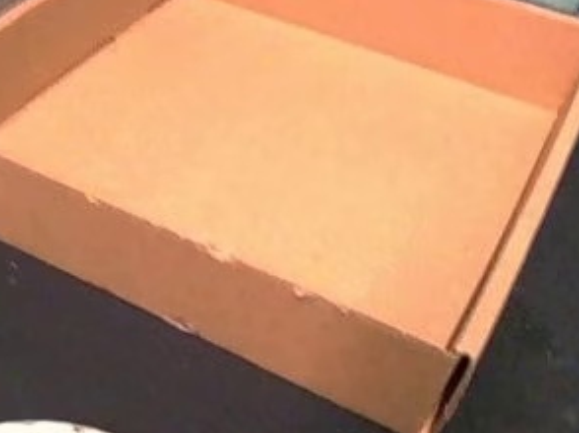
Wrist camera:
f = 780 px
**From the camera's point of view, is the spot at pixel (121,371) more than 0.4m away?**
no

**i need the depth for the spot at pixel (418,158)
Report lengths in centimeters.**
31.7cm

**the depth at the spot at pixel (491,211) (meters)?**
0.297m

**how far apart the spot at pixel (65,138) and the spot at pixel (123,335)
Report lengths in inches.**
4.0in

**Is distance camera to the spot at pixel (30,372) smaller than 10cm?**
no

